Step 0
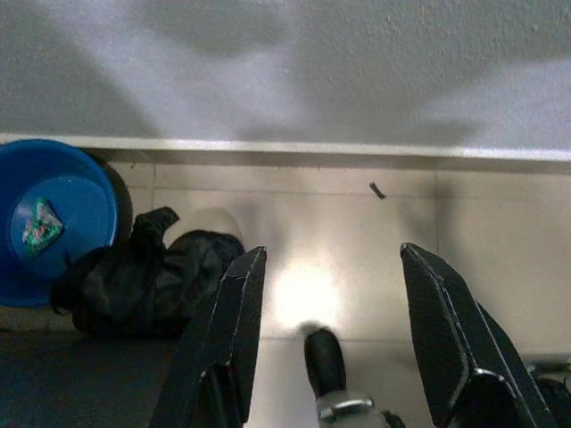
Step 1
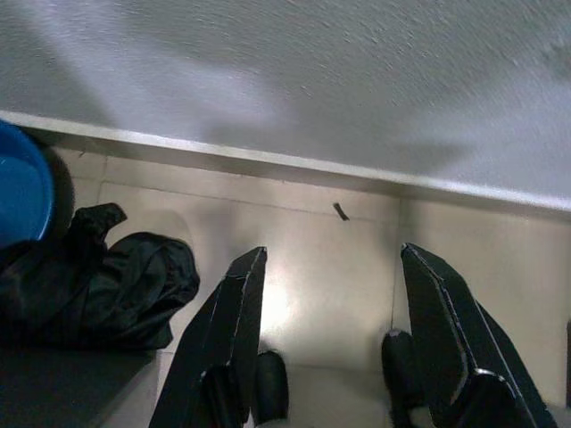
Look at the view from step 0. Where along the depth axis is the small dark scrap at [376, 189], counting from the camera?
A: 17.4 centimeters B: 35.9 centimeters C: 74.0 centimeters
C
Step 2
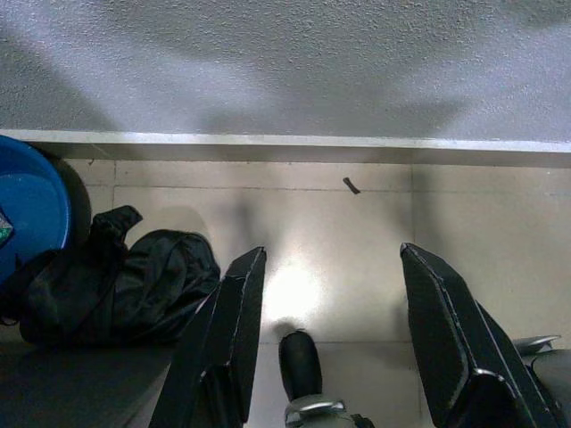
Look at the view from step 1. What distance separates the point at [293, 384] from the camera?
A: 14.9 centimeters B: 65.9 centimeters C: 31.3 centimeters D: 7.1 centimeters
B
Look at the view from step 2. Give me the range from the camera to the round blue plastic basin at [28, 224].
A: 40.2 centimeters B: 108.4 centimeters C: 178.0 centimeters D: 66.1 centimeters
D
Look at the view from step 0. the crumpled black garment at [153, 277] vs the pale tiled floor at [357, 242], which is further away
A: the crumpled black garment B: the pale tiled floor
B
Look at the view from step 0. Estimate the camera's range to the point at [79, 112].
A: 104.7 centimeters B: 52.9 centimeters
B
